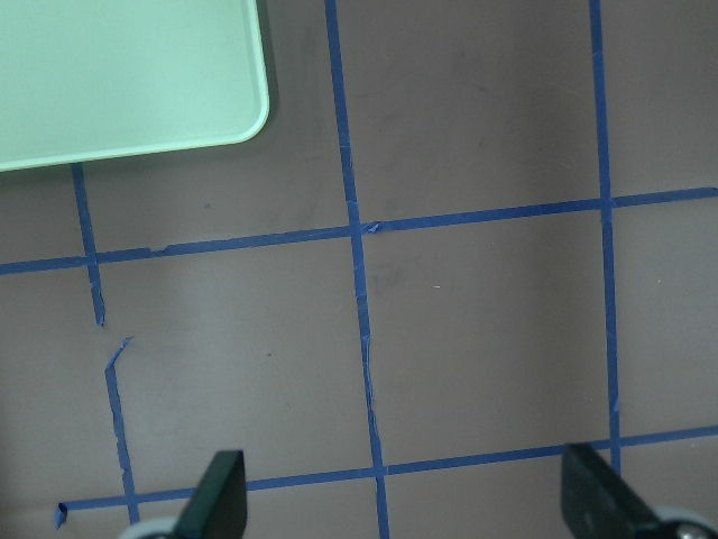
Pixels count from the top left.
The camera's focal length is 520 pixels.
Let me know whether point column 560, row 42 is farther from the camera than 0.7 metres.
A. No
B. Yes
A
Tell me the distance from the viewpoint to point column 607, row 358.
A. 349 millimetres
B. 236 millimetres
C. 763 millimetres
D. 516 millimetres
D
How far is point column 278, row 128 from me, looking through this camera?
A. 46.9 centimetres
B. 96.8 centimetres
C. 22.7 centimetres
A
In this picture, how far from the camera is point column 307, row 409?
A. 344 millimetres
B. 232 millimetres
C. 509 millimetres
C
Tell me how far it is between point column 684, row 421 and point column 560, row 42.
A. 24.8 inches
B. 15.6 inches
B
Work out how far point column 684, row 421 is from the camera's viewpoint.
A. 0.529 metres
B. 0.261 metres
A
